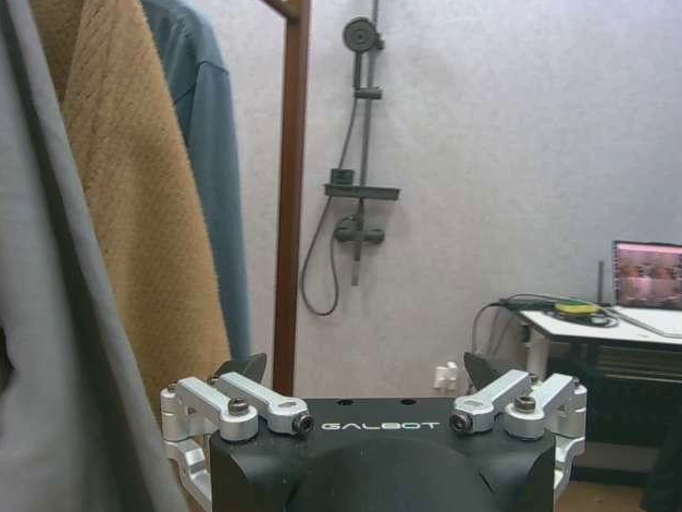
In camera coordinates, the spot at (x=257, y=12) has a depth of 1.63 metres.
In camera coordinates, the spot at (x=560, y=200) has a depth of 1.62 metres.
The spot at (x=321, y=172) is at a depth of 1.67 metres.
Checking the spot at (x=429, y=302) against the spot at (x=543, y=307), the one with less depth is the spot at (x=543, y=307).
The segment joining the spot at (x=257, y=12) and the spot at (x=483, y=290) has a length of 1.37 metres.
Taking depth into account, the spot at (x=463, y=22) and the spot at (x=543, y=307) are 1.07 metres apart.
